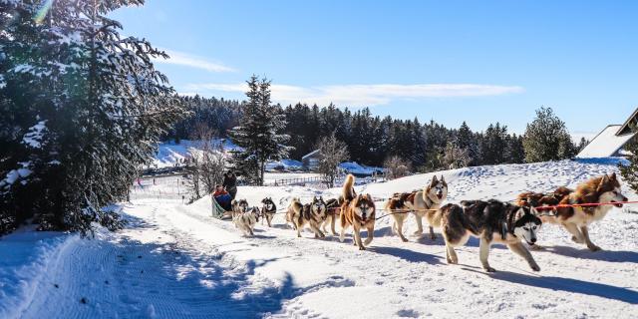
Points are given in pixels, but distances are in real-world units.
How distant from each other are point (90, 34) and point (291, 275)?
782 cm

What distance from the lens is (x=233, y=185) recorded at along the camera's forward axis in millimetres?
23422

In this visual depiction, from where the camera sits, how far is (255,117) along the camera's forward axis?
36.7 m

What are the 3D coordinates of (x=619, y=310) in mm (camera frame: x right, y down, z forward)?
(3319, 1668, 4602)

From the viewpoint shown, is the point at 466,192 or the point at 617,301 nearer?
the point at 617,301

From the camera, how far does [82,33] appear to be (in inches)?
396

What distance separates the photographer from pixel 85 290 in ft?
20.3

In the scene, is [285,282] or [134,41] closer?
[285,282]

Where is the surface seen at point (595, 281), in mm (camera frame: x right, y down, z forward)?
(3797, 1676, 5719)

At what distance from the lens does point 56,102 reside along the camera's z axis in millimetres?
9156

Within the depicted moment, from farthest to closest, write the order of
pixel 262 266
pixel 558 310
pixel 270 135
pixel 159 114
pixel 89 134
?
pixel 270 135, pixel 159 114, pixel 89 134, pixel 262 266, pixel 558 310

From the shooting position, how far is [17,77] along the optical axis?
8992 millimetres

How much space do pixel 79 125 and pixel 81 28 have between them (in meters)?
2.60

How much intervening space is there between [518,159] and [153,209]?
68701 millimetres

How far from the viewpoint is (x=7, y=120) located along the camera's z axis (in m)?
9.27

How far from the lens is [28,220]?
9.37m

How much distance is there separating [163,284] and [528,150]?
140 feet

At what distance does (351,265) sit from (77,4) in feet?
31.5

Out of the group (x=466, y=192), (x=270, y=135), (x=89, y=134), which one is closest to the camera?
(x=89, y=134)

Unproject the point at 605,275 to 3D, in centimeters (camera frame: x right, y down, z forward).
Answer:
(411, 166, 597)

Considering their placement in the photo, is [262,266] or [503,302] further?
[262,266]

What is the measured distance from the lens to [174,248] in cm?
1052

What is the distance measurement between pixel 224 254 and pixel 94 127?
13.6ft
